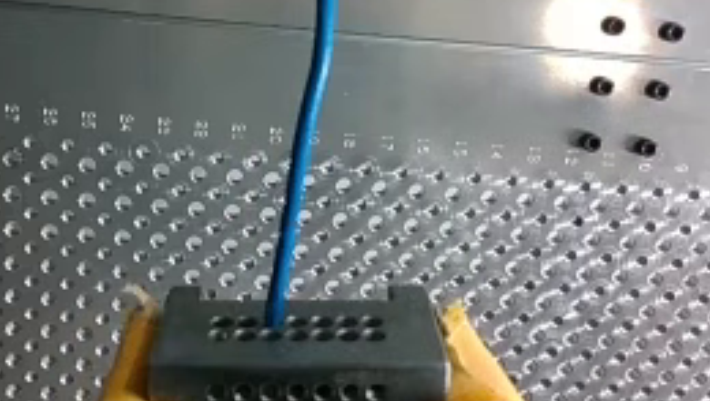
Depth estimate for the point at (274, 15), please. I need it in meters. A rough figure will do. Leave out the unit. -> 0.42
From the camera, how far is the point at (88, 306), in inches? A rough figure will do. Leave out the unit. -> 18
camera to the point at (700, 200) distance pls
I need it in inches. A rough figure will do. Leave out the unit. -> 18
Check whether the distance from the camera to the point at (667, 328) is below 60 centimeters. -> yes
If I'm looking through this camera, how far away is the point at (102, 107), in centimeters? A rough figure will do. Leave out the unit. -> 43
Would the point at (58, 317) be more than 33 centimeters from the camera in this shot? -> yes
